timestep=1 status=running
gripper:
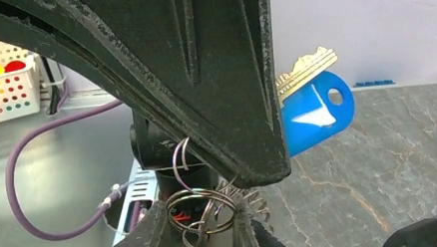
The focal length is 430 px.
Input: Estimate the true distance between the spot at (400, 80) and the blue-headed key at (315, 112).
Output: About 701 mm
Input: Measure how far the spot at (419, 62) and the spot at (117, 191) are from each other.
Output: About 553 mm
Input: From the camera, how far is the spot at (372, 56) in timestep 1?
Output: About 750 mm
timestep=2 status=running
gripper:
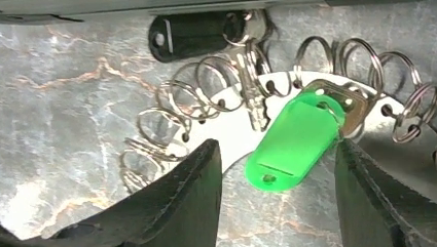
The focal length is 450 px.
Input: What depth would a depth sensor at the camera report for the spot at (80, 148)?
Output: About 228 mm
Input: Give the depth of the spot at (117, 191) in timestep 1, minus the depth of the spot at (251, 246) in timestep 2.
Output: 353 mm
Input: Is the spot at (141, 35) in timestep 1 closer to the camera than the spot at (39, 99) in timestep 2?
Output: Yes
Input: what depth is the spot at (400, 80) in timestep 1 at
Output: About 774 mm
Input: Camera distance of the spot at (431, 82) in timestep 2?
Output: About 139 mm
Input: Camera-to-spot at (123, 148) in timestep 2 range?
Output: About 213 mm
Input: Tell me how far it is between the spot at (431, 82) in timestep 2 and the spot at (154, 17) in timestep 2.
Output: About 119 mm
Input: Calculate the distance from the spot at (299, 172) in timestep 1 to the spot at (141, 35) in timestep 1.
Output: About 449 mm
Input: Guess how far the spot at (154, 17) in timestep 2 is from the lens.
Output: About 197 mm
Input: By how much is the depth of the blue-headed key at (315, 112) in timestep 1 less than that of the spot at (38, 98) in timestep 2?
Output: 102 mm
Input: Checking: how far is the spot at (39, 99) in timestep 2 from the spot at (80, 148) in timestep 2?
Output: About 37 mm
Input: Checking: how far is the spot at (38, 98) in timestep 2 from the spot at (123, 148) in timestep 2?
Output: About 60 mm
